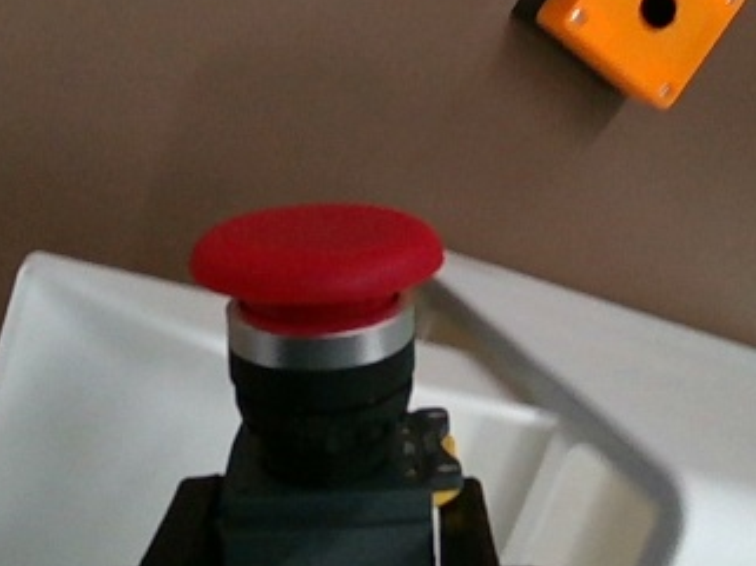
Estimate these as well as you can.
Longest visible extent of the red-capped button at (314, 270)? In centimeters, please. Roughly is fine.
4 centimeters.
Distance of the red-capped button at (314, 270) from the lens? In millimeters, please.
125 millimeters.
